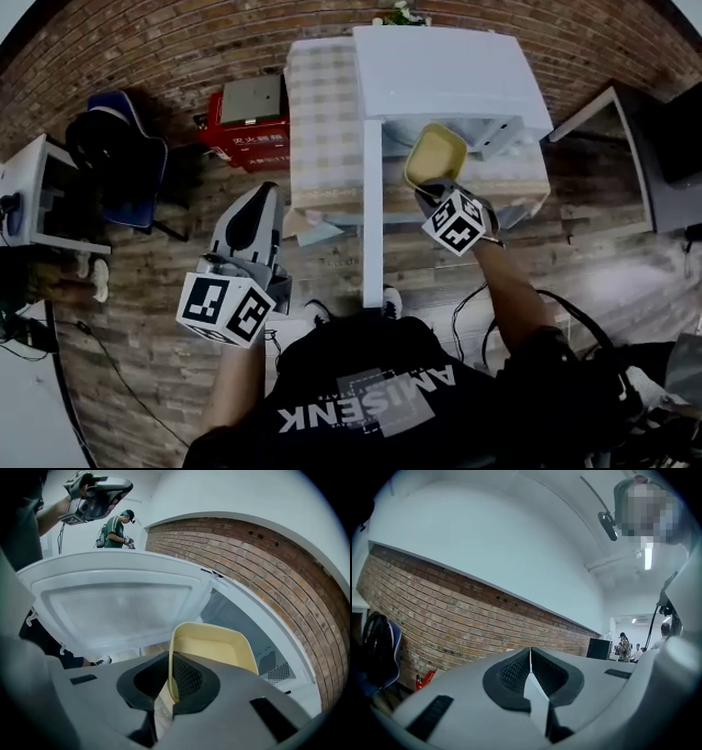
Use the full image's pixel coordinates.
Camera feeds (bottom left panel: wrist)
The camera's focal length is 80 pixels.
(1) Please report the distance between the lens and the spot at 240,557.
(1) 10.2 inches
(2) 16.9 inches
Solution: 2
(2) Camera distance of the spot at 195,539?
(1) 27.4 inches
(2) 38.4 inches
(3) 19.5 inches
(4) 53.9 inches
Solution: 1
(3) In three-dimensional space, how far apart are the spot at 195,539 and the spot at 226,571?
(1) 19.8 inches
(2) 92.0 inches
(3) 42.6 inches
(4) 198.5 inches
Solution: 1
